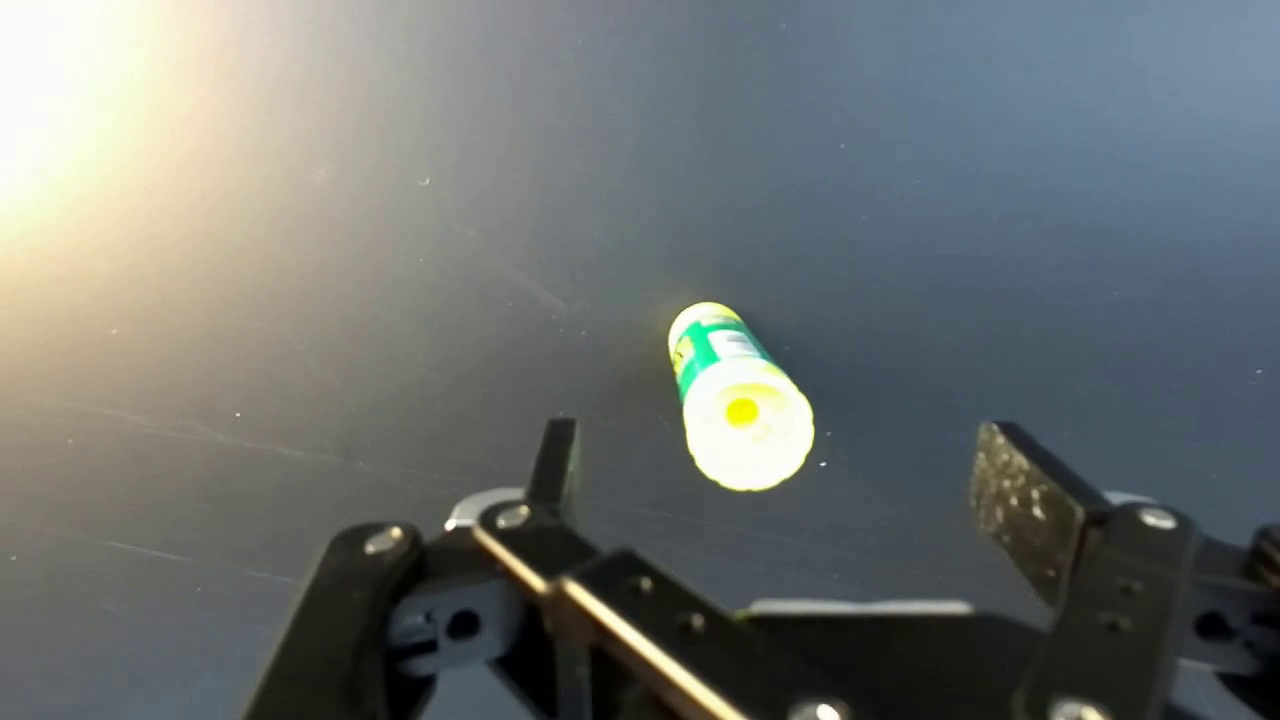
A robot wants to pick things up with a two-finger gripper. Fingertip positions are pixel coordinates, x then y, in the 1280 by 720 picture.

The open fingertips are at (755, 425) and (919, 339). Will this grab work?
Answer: No

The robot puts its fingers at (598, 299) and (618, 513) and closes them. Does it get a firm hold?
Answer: No

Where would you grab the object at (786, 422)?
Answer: [[652, 434], [817, 355]]

